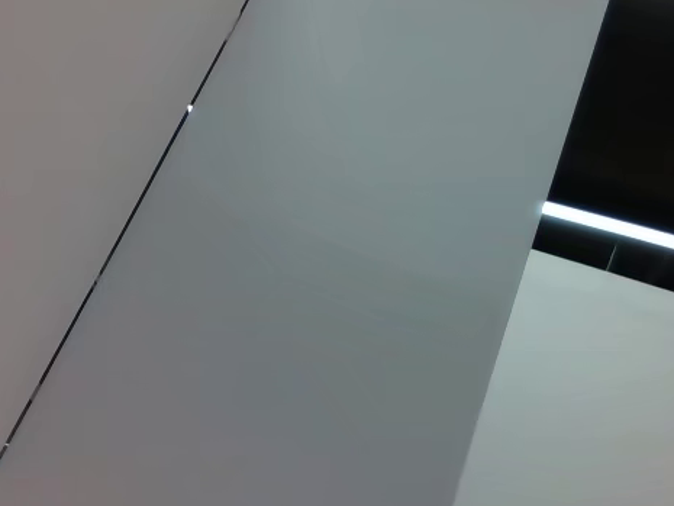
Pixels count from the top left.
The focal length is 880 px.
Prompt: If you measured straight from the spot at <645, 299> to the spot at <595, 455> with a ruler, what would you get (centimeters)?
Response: 65.1

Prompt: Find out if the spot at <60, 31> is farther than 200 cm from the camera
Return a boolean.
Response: false

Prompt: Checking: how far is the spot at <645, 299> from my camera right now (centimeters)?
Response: 328.8

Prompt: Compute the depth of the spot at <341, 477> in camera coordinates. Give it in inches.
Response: 31.7

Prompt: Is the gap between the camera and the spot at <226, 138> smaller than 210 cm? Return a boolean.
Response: true

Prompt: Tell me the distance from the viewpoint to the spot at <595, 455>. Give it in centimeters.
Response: 296.6

